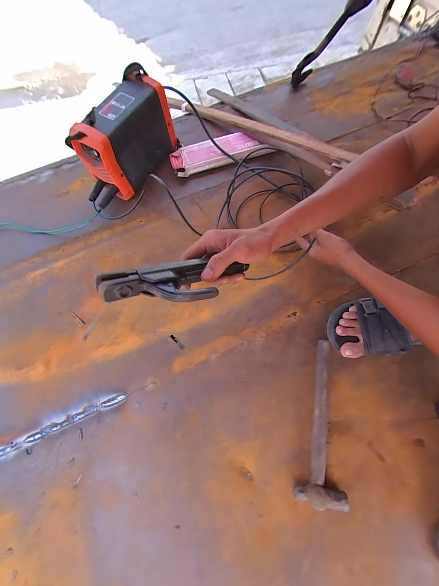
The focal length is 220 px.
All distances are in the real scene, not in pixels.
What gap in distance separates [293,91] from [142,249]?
0.738 m

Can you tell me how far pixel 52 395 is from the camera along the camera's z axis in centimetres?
46.3

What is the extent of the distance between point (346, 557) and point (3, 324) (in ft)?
2.676

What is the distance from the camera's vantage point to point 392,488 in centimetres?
40.0

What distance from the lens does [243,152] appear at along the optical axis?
2.033 ft

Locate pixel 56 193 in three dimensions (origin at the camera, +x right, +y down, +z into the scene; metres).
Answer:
(-0.480, -0.290, 0.643)

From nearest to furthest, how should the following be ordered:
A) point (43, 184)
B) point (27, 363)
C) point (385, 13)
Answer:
point (27, 363)
point (43, 184)
point (385, 13)

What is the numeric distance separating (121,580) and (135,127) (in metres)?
0.893

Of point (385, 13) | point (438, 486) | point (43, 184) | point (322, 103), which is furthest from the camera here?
point (385, 13)

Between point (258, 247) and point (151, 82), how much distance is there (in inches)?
20.41

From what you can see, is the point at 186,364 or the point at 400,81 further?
the point at 400,81

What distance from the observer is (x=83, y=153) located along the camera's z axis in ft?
1.682

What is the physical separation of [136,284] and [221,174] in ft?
1.762

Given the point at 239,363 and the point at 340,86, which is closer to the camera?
the point at 239,363

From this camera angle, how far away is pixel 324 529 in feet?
1.248

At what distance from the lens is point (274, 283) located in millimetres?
532

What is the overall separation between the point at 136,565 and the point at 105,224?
704mm

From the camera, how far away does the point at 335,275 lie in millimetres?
530

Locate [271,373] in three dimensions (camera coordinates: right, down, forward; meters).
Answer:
(0.111, 0.171, 0.468)

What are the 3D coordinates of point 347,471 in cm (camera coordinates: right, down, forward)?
(24.1, 33.6, 41.2)

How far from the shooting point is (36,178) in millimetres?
656

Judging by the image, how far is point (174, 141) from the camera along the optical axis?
621 mm
